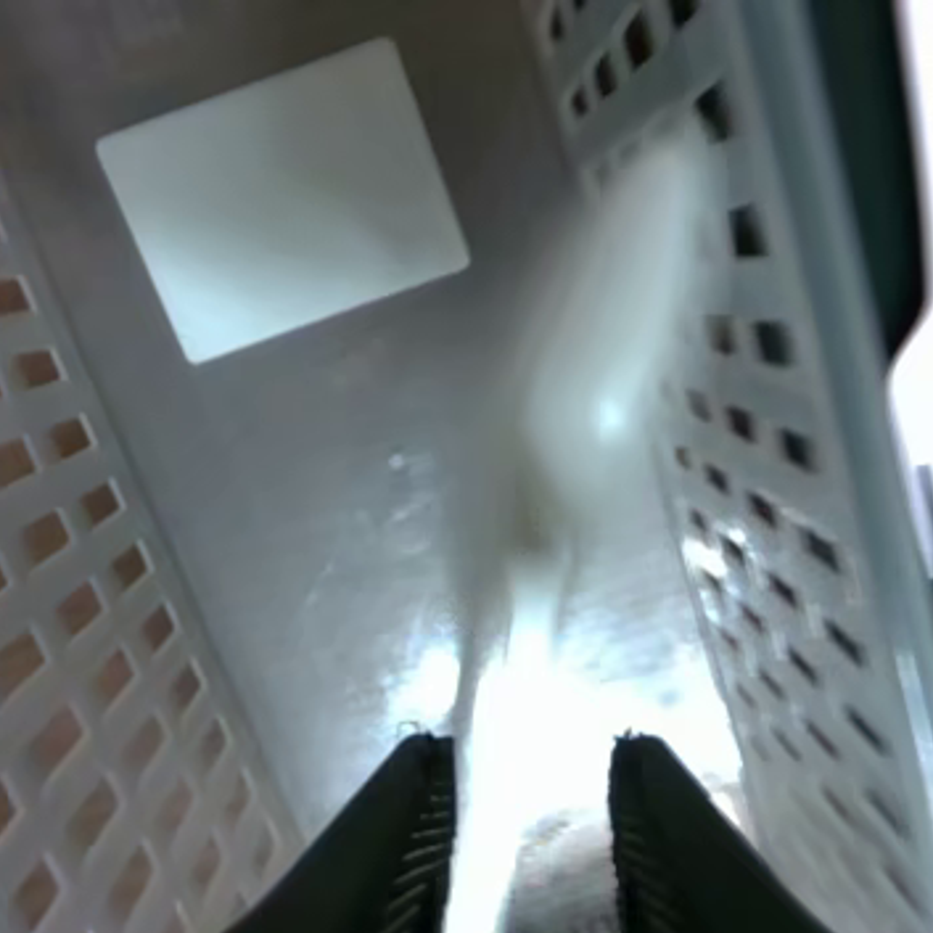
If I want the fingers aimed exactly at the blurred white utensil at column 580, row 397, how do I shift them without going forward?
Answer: 1.2 centimeters right, then 1.1 centimeters up
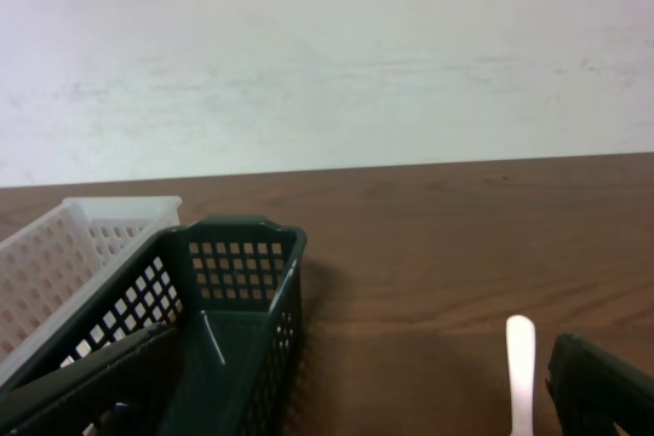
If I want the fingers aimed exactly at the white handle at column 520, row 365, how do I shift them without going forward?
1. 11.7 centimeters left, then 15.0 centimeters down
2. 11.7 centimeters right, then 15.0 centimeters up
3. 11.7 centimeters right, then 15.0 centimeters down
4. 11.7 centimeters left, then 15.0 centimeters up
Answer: 3
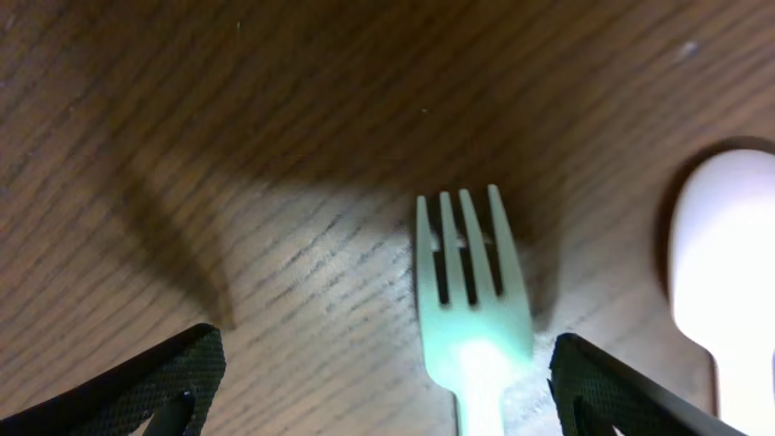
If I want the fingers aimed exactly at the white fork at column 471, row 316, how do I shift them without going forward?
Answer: 2.0 centimeters right, then 1.5 centimeters up
